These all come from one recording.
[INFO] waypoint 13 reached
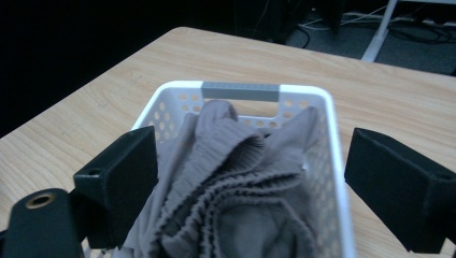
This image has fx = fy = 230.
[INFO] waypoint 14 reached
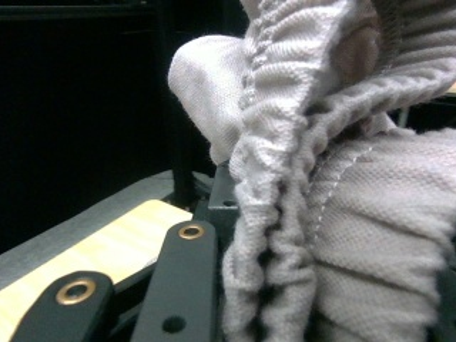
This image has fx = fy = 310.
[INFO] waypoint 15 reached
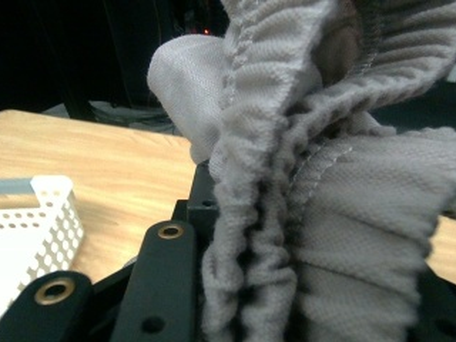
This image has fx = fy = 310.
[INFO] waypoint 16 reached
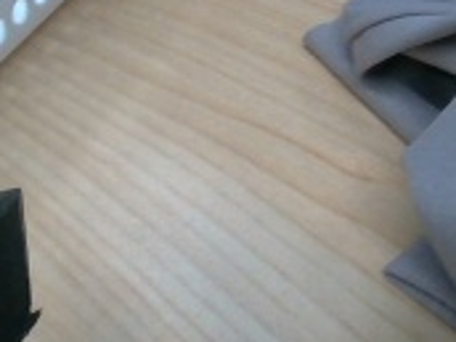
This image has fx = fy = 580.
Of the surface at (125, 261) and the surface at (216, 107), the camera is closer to the surface at (125, 261).
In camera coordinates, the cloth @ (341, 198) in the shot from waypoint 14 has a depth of 2.5 inches.
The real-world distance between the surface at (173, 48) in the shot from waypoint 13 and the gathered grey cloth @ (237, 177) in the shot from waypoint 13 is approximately 15.3 inches.
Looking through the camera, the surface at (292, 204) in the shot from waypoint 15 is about 2.6 inches away.
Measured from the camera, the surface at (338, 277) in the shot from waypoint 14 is 2.5 inches away.
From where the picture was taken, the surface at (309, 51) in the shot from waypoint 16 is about 8.6 inches away.
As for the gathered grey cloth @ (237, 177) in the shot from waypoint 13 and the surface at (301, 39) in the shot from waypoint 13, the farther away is the surface at (301, 39) in the shot from waypoint 13.
